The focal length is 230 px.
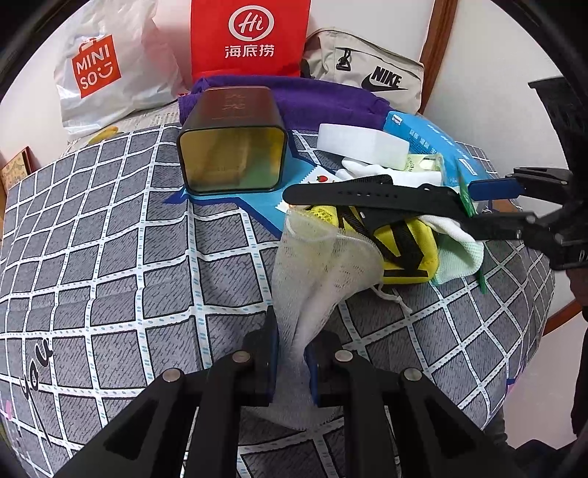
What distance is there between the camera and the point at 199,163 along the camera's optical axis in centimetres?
15.1

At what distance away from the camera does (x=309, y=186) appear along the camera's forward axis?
5.79 inches

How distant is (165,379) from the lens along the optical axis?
0.061 metres

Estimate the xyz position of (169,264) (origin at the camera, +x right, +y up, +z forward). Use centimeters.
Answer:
(-7.7, -0.6, 12.9)

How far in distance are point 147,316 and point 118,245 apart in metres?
0.067

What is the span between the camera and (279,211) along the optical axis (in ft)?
0.567

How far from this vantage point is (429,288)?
0.491ft

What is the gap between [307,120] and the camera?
0.816 feet

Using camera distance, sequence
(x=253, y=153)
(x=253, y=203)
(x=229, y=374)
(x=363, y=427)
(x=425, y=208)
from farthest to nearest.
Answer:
(x=253, y=203) → (x=253, y=153) → (x=425, y=208) → (x=229, y=374) → (x=363, y=427)

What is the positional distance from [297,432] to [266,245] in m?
0.116

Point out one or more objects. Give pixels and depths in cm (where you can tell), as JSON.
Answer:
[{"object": "watch strap", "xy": [367, 194], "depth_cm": 13.7}, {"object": "mesh bag", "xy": [323, 254]}]

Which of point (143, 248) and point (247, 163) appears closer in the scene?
point (143, 248)

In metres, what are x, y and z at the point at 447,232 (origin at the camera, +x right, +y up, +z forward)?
(0.105, 0.015, 0.124)

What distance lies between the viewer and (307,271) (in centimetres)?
10.5

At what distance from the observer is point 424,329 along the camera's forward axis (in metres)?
0.131

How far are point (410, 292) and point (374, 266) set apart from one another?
0.056 meters

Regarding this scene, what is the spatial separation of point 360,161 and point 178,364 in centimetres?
19.5

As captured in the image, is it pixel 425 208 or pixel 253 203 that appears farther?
pixel 253 203
